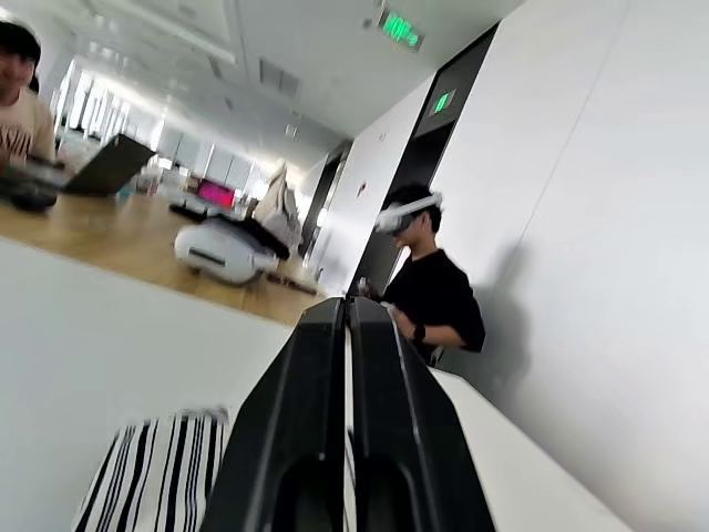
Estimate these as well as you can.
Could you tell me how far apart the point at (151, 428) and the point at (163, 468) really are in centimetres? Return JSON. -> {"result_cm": 3.9}
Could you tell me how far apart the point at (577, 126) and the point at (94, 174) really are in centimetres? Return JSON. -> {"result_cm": 163.3}
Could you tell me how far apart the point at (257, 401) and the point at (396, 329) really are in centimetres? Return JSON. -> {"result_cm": 3.2}
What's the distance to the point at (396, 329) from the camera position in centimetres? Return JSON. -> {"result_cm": 7.5}
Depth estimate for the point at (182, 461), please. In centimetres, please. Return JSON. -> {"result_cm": 22.8}
